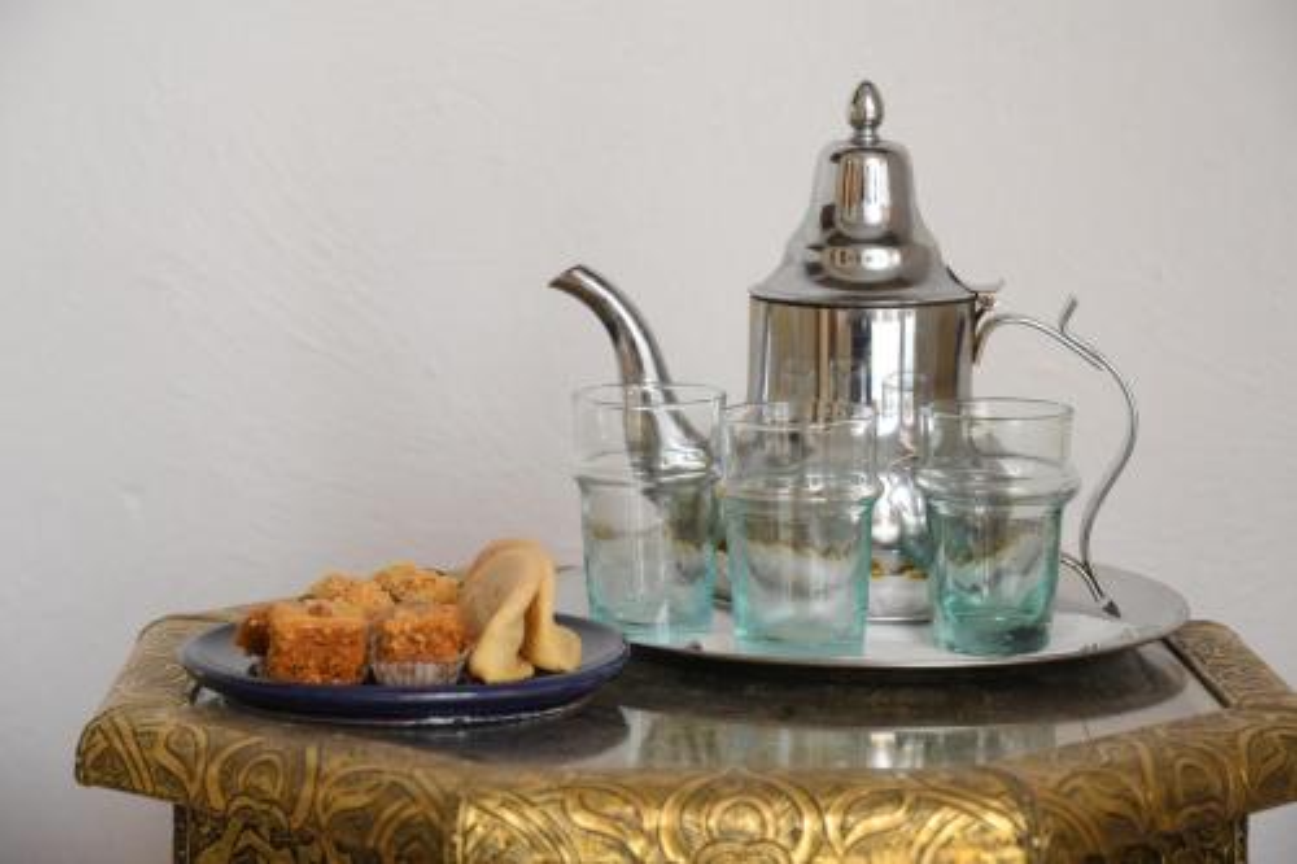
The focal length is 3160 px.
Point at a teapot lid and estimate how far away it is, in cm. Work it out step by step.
Position in the image: (862, 229)
Opposite edges: (859, 304), (867, 81)
Apparent size = sqrt((867 - 859)^2 + (304 - 81)^2) = 223 px
Physical size ≈ 9.3 cm
Distance from the camera = focal length * physical size / apparent size = 3160 * 9.3 / 223 = 131.8 cm
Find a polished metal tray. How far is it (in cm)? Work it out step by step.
Position in the image: (924, 655)
Opposite edges: (566, 608), (1184, 618)
Apparent size = sqrt((1184 - 566)^2 + (618 - 608)^2) = 618 px
Physical size ≈ 24.9 cm
Distance from the camera = focal length * physical size / apparent size = 3160 * 24.9 / 618 = 127.3 cm
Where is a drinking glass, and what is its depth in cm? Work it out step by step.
Position in the image: (649, 504)
Opposite edges: (644, 385), (654, 639)
Apparent size = sqrt((654 - 644)^2 + (639 - 385)^2) = 254 px
Physical size ≈ 10.2 cm
Distance from the camera = focal length * physical size / apparent size = 3160 * 10.2 / 254 = 126.9 cm
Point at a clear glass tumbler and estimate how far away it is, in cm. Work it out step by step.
Position in the image: (994, 520)
Opposite edges: (989, 652), (999, 400)
Apparent size = sqrt((999 - 989)^2 + (652 - 400)^2) = 252 px
Physical size ≈ 9.8 cm
Distance from the camera = focal length * physical size / apparent size = 3160 * 9.8 / 252 = 122.9 cm
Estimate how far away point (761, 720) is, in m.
1.183
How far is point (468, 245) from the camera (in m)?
1.742
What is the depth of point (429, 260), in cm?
174.5
